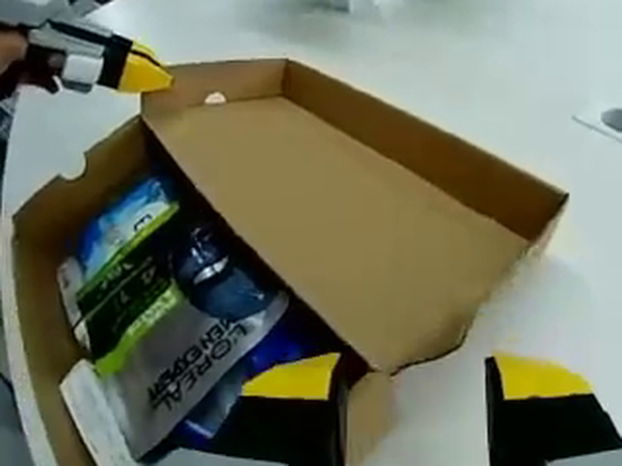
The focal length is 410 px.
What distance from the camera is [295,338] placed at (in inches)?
7.66

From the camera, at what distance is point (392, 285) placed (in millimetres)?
200

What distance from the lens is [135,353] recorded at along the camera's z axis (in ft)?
0.706

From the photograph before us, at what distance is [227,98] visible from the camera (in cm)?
37.4

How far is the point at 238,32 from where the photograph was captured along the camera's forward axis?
638mm

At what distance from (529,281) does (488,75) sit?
265 millimetres

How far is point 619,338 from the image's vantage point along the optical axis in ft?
0.642

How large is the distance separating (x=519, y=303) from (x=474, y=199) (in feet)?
0.258

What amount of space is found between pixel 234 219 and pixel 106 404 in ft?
0.433

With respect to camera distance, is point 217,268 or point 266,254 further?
point 217,268

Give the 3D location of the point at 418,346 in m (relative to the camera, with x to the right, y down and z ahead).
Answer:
(0.043, 0.049, 0.166)

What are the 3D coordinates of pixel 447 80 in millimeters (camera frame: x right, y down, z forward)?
(143, -164, 404)

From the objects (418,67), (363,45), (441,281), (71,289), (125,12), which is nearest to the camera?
(441,281)

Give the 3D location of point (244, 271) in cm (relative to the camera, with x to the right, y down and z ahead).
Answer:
(-3.7, 2.2, 22.8)

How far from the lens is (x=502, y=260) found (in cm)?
22.5

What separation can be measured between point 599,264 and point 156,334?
0.284m

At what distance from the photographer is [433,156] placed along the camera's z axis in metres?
0.283

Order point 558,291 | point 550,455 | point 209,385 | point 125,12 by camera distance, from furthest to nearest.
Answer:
1. point 125,12
2. point 558,291
3. point 209,385
4. point 550,455

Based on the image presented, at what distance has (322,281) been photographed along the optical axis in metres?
0.198

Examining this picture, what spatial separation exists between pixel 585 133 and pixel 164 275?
0.365m

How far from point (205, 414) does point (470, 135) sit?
0.307m

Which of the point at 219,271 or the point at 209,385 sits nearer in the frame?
the point at 209,385

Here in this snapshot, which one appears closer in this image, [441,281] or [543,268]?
[441,281]
